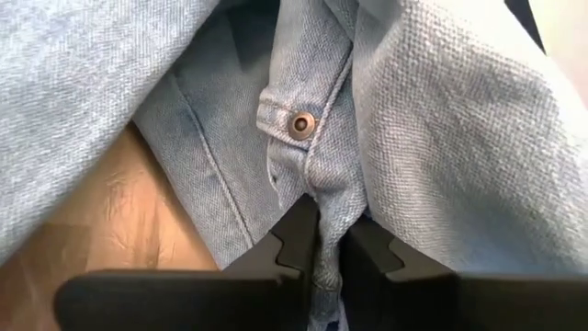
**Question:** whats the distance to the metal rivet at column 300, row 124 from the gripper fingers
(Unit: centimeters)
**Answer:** around 3.6cm

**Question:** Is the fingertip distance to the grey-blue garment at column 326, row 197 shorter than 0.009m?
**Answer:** no

